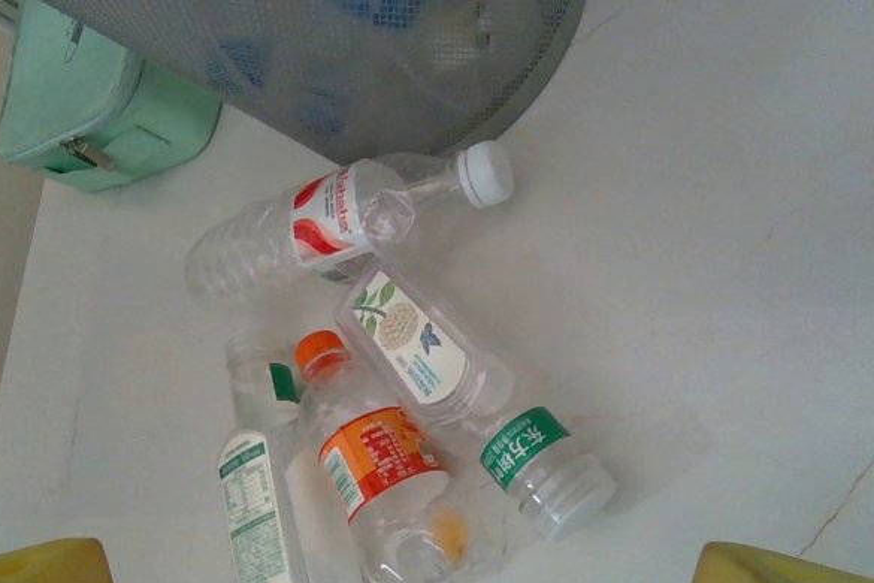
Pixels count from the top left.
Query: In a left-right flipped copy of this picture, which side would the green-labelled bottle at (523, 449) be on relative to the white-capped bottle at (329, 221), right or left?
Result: Left
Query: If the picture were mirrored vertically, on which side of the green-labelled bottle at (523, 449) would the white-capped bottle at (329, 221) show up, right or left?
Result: Left
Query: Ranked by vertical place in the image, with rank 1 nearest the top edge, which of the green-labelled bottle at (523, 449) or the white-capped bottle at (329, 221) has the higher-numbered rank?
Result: The green-labelled bottle
